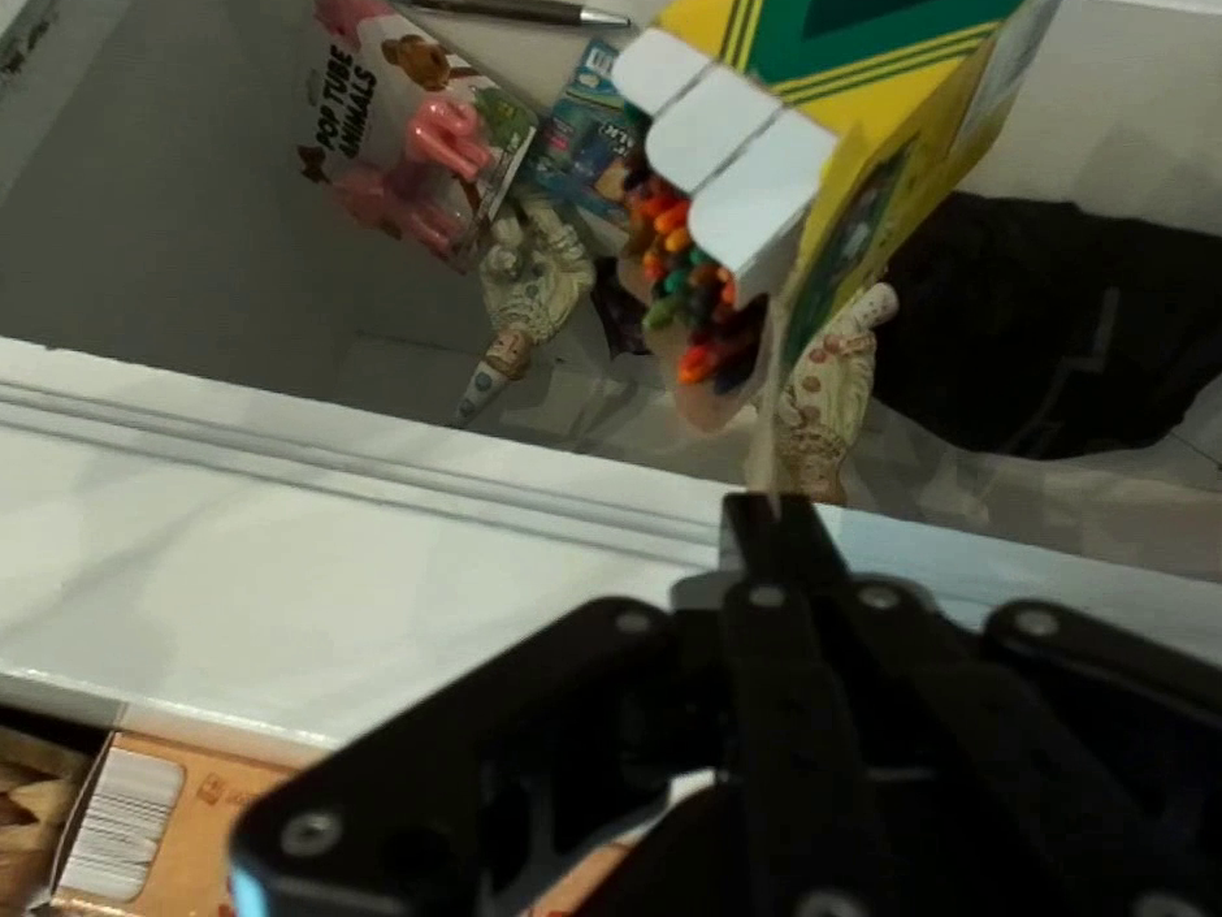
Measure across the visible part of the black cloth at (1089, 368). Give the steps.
Actual span ≈ 13.8 cm
Opposite edges: (1078, 455), (1109, 219)
Apparent span = √((1109 − 1078)² + (455 − 219)²) = 238 px
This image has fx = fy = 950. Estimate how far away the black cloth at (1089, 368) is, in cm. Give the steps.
Depth = focal length × actual span / apparent span = 950 × 13.8 / 238 = 55.1 cm
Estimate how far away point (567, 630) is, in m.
0.119
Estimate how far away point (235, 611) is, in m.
0.240
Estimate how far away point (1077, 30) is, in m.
0.442
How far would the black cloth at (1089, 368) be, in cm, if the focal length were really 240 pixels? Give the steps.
Depth = focal length × actual span / apparent span = 240 × 13.8 / 238 = 13.9 cm
